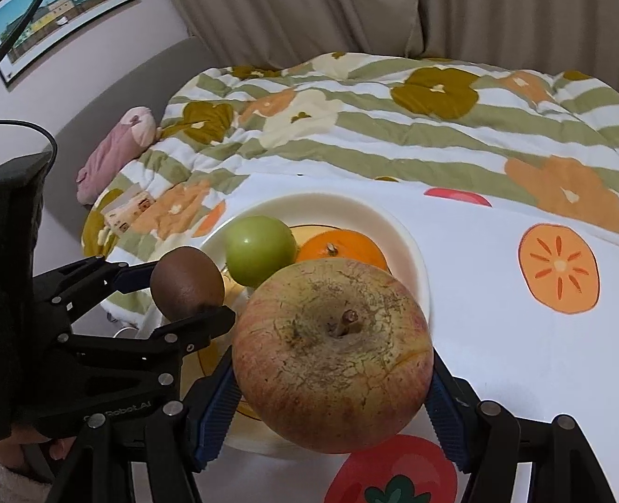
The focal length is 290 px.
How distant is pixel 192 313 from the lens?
0.16 meters

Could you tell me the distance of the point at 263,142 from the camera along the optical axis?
0.76 meters

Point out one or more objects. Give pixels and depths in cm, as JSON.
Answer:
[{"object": "large yellow-red apple", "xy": [333, 354], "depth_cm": 7.2}, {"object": "kiwi", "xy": [187, 284], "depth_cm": 16.3}]

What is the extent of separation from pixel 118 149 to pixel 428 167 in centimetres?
94.3

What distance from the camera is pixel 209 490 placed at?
14.2 centimetres

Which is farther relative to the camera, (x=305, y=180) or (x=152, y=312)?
(x=305, y=180)

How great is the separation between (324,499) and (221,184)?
2.398 ft

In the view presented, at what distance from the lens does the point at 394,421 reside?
0.07 meters

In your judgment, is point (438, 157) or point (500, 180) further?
point (438, 157)

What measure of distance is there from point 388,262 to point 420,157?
45.0cm

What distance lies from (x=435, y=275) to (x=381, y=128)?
21.37 inches

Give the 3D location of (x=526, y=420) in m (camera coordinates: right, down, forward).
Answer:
(0.065, 0.050, 0.056)

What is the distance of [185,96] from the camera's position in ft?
3.23

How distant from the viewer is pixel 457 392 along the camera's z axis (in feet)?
0.23

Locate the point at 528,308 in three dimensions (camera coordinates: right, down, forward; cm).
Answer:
(15.0, 3.6, 15.1)

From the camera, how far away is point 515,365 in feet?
0.44

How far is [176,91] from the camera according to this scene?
1061 millimetres

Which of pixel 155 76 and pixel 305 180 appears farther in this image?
pixel 155 76
